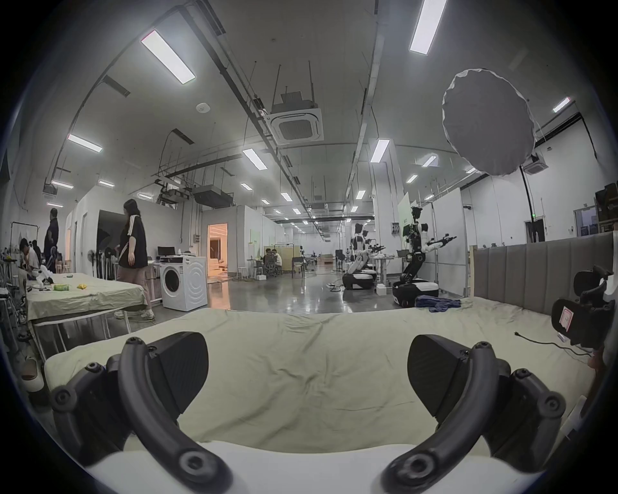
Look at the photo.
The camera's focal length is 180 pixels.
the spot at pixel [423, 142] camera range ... 5732 mm
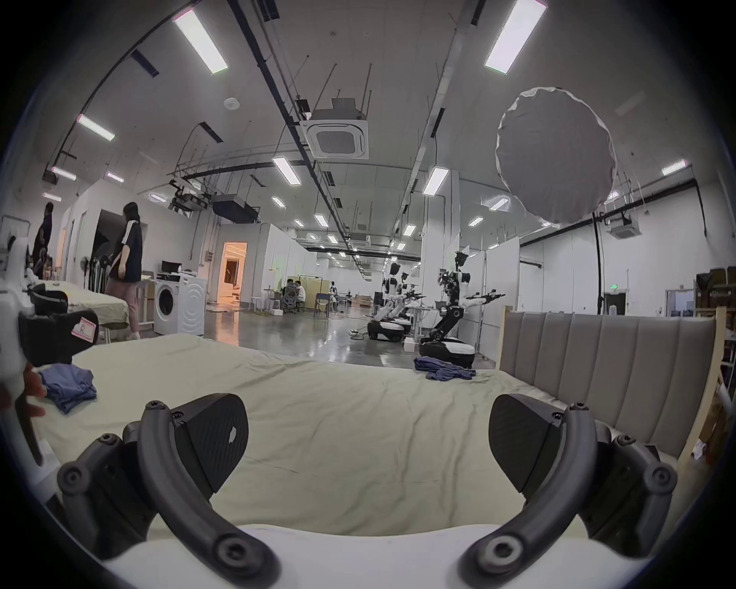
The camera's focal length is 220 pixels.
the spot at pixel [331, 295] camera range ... 7139 mm
